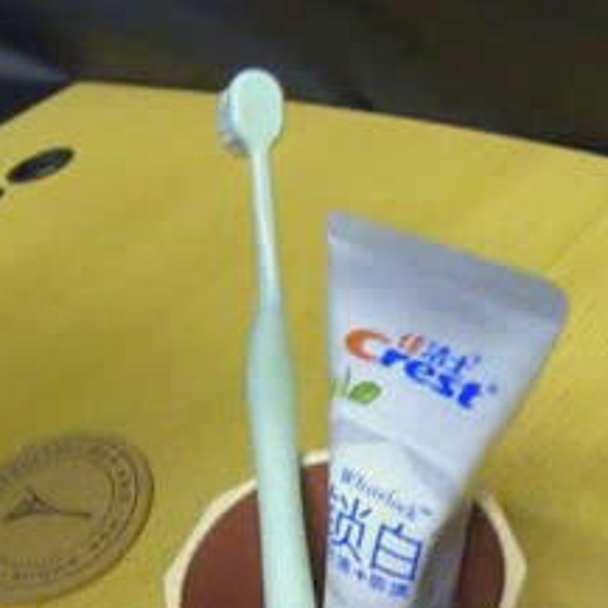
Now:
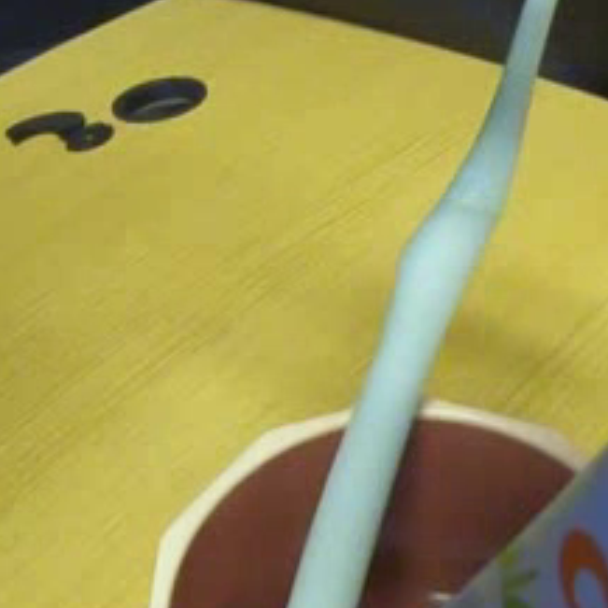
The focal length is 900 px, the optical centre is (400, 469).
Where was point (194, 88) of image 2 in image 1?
[66, 154]
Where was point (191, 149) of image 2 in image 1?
[77, 206]
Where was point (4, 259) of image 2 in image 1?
out of view
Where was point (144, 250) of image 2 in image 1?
[9, 270]
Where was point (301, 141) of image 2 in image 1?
[134, 184]
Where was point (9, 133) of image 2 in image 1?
out of view
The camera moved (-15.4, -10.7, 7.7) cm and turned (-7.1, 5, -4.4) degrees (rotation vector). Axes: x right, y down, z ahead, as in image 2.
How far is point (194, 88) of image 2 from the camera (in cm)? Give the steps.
Match in image 1: (66, 154)
Lens distortion: too large to triangulate
Estimated depth: about 47.5 cm
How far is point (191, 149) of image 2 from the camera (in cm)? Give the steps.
Match in image 1: (77, 206)
Lens distortion: too large to triangulate
Estimated depth: about 43.3 cm
